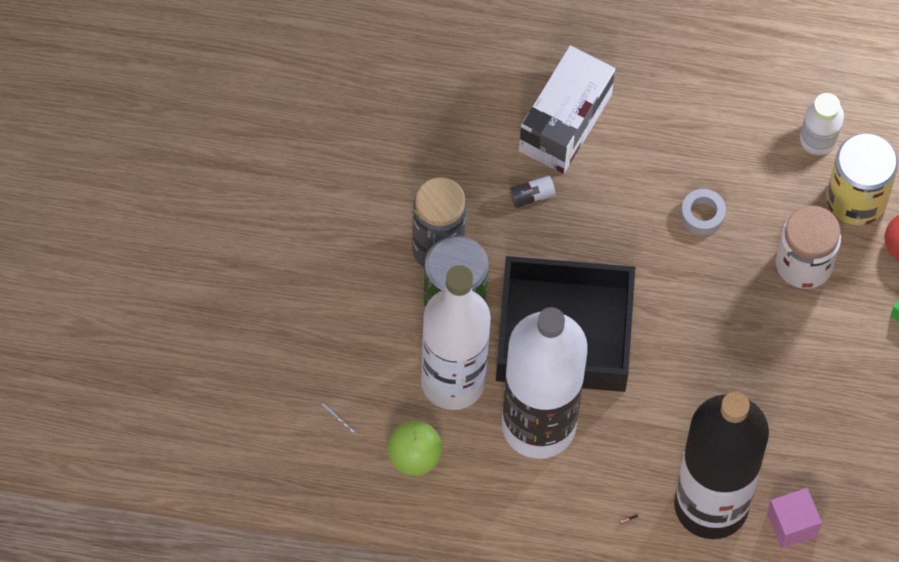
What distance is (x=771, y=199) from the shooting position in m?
4.69

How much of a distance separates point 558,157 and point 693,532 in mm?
489

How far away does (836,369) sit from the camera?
4605 millimetres

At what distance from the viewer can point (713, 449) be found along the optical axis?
4.29 meters

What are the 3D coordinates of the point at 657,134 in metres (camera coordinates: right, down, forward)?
(0.252, -0.178, 4.723)

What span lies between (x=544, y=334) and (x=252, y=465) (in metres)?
0.45

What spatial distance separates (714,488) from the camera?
14.329 ft

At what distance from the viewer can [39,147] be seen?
4.70 metres

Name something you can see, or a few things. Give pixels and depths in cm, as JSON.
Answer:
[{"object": "battery", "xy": [532, 192], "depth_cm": 466.1}]

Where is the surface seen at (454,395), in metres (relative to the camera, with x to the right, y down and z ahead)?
(0.005, 0.133, 4.531)

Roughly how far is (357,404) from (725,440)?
0.51 m

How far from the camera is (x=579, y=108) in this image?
4651mm

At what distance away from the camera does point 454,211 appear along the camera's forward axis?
4.52 meters

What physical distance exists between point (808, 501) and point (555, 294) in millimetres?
400

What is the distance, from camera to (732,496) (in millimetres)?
4389

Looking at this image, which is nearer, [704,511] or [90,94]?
[704,511]
